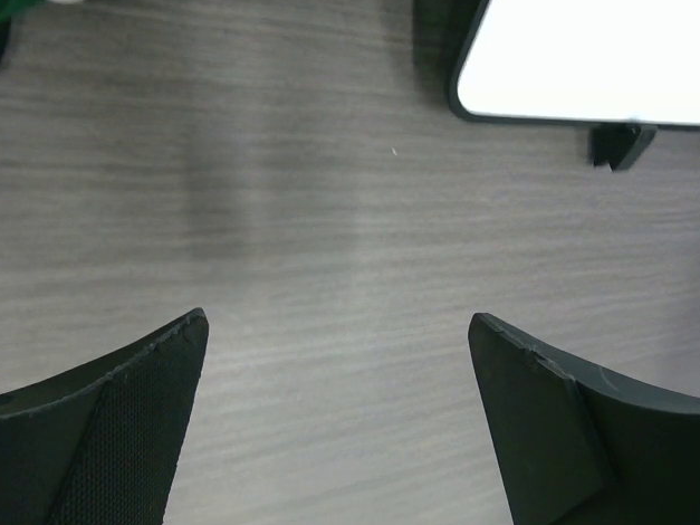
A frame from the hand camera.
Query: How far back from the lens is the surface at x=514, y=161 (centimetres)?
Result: 26.7 centimetres.
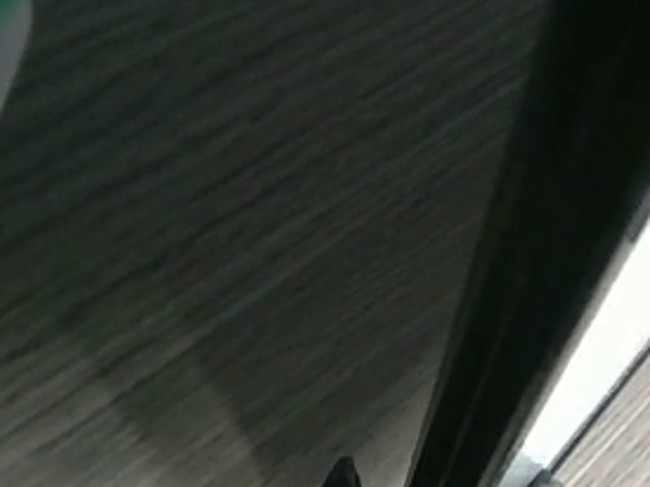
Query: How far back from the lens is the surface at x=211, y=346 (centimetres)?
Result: 16.0 centimetres.
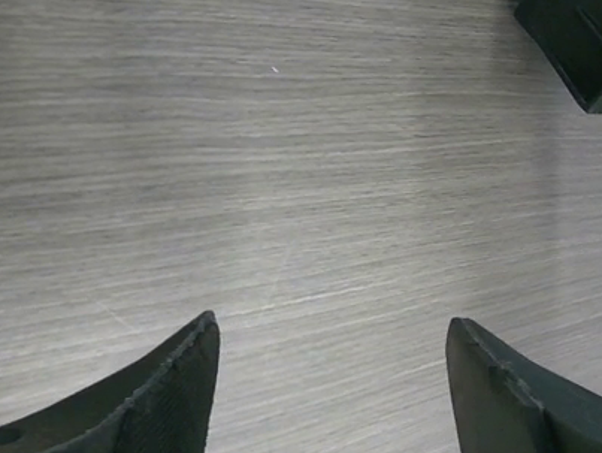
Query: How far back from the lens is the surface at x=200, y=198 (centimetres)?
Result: 25.1 centimetres.
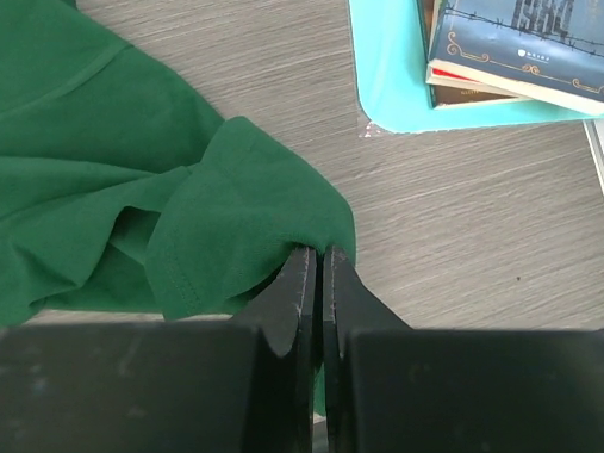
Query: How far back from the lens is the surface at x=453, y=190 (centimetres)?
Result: 38.2 centimetres.
